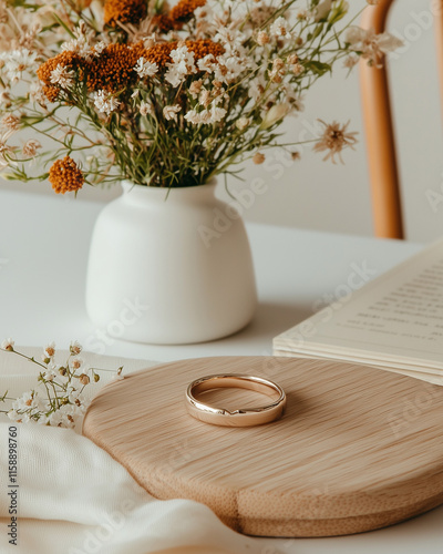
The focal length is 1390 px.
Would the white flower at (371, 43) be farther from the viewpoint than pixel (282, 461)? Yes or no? Yes
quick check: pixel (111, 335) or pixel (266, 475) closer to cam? Pixel (266, 475)
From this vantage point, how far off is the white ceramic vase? About 26.7 in
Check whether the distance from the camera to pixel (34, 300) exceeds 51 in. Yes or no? No
